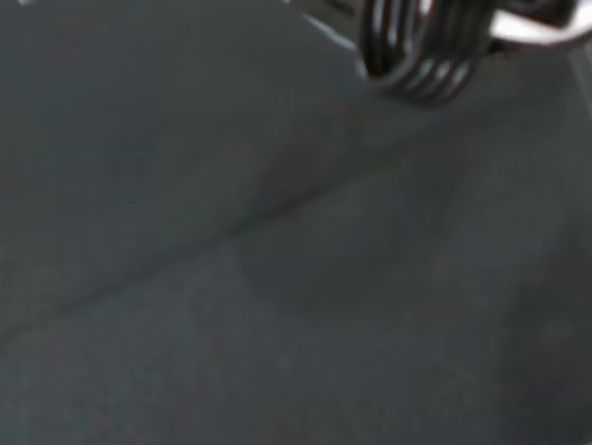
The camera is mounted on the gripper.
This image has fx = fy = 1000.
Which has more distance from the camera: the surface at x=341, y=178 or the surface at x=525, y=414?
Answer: surface at x=341, y=178
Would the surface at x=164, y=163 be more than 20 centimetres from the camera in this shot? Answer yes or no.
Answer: yes
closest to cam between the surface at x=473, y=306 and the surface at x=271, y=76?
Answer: surface at x=473, y=306
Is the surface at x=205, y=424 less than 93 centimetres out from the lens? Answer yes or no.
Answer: yes
